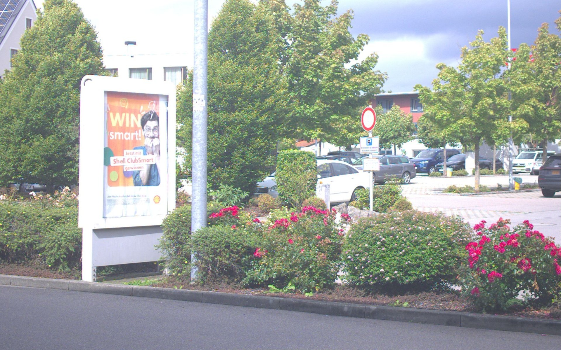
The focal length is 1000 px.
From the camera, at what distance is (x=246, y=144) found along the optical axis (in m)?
26.5

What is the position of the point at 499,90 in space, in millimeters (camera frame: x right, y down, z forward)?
(8400, -3050, 38094)

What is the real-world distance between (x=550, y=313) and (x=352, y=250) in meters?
2.22

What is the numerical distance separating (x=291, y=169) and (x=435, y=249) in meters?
16.1

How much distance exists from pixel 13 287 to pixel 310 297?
4.04 m

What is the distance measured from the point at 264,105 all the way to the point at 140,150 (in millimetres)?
13190

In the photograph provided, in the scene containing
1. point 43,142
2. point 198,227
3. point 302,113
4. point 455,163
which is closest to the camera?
point 198,227

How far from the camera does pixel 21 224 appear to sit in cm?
1396

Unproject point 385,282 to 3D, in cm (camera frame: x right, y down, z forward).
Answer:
(110, 113, 1029)

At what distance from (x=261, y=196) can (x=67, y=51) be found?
30.2 feet

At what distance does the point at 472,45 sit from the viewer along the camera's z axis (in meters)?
38.7

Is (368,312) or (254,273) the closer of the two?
(368,312)

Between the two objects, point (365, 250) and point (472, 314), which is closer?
point (472, 314)

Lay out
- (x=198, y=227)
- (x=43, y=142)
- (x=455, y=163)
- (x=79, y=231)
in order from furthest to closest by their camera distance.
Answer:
(x=455, y=163) → (x=43, y=142) → (x=79, y=231) → (x=198, y=227)

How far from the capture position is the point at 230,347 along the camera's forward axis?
8409mm

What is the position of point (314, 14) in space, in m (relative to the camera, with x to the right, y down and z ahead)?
(1.09, -4.76, 30.51)

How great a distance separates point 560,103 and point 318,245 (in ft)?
111

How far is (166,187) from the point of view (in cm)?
1378

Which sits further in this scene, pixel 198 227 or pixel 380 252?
pixel 198 227

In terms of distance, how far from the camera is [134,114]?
528 inches

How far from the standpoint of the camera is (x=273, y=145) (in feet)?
88.0

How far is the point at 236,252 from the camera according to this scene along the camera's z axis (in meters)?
11.6

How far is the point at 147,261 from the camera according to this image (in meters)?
13.6
